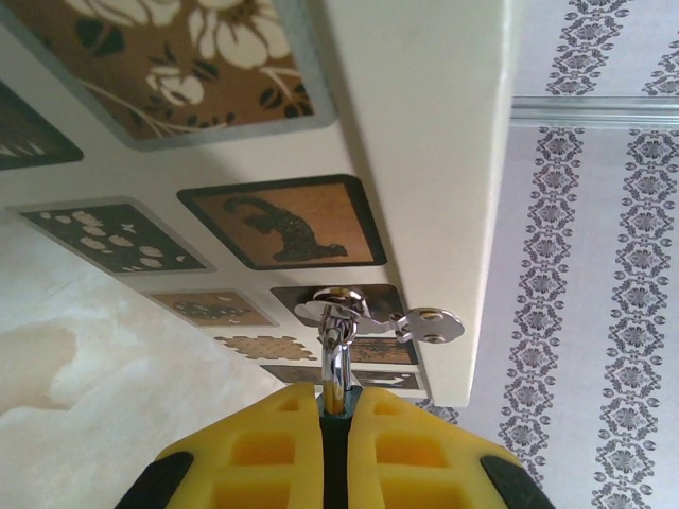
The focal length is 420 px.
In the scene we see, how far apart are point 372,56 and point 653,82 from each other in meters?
0.781

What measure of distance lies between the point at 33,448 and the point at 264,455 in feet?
0.298

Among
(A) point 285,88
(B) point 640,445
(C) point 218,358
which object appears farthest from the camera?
(B) point 640,445

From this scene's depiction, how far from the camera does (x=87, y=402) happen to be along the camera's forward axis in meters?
0.135

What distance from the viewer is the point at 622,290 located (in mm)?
635

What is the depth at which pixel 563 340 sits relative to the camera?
2.122ft

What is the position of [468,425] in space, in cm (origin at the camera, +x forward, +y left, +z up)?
(66.2, -21.7, -26.8)

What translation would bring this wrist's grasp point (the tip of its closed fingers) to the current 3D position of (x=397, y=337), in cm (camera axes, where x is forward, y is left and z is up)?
(1.8, -1.7, 1.3)

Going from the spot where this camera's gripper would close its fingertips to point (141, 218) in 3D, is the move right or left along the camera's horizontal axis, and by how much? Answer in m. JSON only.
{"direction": "left", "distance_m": 0.038}

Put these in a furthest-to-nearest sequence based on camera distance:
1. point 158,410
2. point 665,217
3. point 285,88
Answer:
point 665,217 → point 158,410 → point 285,88

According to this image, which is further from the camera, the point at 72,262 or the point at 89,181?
the point at 72,262

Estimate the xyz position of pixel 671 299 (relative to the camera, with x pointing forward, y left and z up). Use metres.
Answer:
(0.612, -0.503, -0.062)

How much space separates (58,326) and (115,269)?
34mm

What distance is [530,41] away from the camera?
590mm

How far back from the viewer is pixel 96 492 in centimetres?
14.3

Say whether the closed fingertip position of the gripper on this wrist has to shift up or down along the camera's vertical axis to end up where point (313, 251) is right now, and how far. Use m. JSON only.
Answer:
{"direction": "up", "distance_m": 0.035}

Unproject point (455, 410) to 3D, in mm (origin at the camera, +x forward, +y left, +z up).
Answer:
(672, -199, -247)

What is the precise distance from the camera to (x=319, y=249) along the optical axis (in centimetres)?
7.9

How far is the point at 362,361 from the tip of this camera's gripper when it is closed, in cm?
4.5

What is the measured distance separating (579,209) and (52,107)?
765 millimetres

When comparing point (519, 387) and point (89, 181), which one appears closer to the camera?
point (89, 181)

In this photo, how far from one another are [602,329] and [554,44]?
42.7 cm

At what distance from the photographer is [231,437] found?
6.9cm

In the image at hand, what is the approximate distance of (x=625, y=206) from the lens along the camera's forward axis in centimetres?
65.7

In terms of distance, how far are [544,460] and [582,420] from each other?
0.083 meters

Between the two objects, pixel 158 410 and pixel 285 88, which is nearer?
pixel 285 88

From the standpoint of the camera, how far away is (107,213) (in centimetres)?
8.1
